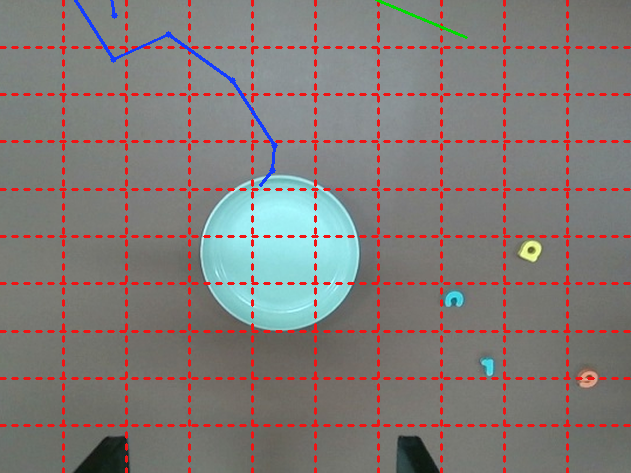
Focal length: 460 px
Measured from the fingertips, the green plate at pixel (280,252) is 43.3 centimetres away.
